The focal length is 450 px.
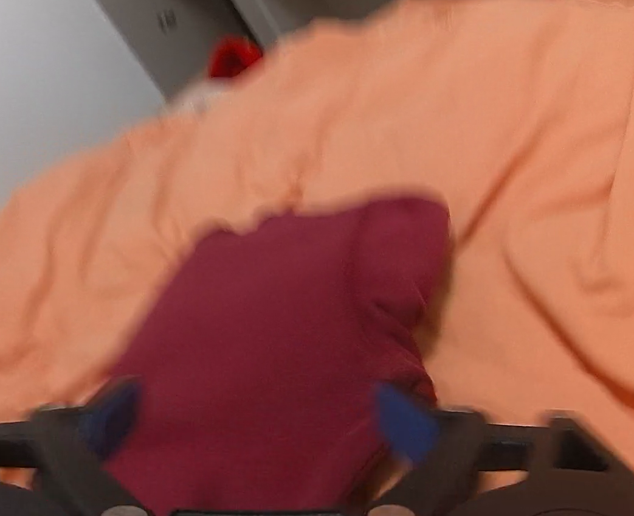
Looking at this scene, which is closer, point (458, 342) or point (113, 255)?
point (458, 342)

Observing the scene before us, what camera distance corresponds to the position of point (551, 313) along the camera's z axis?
21.0cm

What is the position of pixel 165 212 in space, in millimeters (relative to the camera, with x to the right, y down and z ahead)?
(-192, -60, 553)

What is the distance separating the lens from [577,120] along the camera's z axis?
33.4 cm

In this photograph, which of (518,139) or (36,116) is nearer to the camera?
(518,139)

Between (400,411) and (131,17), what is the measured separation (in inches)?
85.39

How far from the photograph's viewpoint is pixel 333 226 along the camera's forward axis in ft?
1.056

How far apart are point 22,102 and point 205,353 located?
1665 mm

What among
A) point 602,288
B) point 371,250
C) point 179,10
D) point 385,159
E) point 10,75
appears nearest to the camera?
point 602,288

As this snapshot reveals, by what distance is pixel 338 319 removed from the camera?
9.31 inches

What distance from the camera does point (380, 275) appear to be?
0.250 meters

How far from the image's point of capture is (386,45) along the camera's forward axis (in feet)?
1.959

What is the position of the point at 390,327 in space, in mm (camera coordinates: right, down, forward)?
(36, 33, 217)

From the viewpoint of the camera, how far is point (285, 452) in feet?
0.607

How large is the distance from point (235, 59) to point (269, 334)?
3.766 ft

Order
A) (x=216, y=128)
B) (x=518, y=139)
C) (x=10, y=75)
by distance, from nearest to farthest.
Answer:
(x=518, y=139)
(x=216, y=128)
(x=10, y=75)

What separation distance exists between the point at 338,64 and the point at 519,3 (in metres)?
0.289

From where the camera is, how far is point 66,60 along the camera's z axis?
1523 millimetres

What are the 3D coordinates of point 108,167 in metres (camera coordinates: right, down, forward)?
(-0.396, -0.178, 0.797)

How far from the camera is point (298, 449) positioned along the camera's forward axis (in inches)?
7.20

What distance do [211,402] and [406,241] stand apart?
0.147 m

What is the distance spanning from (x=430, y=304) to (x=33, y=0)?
1946 millimetres

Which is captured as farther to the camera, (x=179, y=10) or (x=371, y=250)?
(x=179, y=10)
